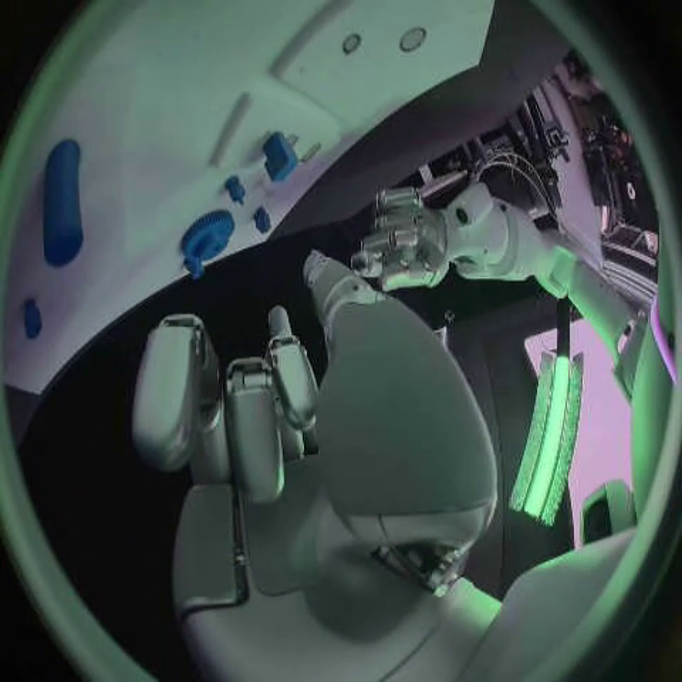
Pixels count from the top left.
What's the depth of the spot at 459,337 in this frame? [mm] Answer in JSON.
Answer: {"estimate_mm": 2230}
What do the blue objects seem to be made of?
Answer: They seem to be made mostly of plastic.
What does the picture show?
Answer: It shows two robot hands beside a white surface with various blue objects on it, seen through a round fisheye lens.
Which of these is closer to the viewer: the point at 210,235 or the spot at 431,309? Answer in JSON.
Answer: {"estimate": "point at 210,235"}
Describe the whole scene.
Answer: A fisheye view shows a pale robot hand in the foreground and another robot hand and arm further back. Several blue parts lie on a white surface at the upper left. Cables and equipment clutter the background on the right, near a bright greenish light strip.
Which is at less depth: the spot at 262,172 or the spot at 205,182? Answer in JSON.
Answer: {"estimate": "spot at 205,182"}
